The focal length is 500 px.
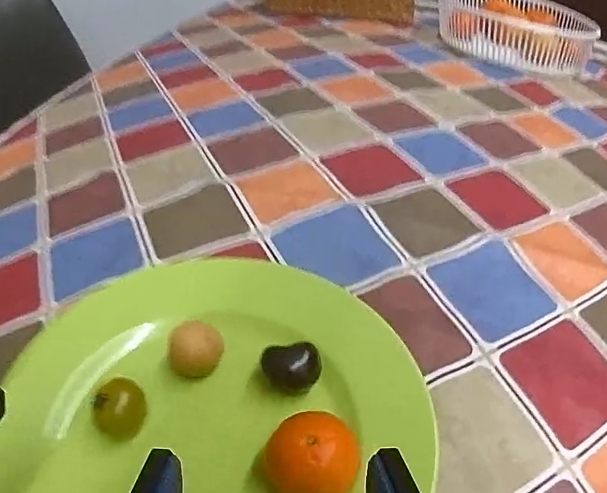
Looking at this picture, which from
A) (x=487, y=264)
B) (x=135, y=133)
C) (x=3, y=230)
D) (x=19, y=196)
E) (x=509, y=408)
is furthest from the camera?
(x=135, y=133)

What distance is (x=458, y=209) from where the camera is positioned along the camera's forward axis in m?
0.361

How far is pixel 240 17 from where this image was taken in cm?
82.3

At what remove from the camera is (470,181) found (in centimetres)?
39.0

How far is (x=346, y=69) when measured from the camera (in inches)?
23.06

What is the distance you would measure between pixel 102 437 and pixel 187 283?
100 millimetres

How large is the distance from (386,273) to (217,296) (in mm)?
107

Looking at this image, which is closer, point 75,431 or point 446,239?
point 75,431

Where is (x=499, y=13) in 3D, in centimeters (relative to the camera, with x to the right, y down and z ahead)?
(31.5, -38.7, 69.6)

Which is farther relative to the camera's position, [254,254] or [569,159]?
[569,159]

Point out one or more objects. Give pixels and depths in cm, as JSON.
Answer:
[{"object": "orange", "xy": [311, 456], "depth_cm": 18.0}]

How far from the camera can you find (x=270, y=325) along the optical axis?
263mm

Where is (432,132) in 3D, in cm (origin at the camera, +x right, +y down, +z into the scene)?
(12.2, -11.1, 45.5)

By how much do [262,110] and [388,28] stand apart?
14.63 inches

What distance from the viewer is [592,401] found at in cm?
23.2

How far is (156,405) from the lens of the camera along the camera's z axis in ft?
0.762

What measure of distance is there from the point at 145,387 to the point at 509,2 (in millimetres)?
844

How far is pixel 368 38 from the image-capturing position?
2.282 ft
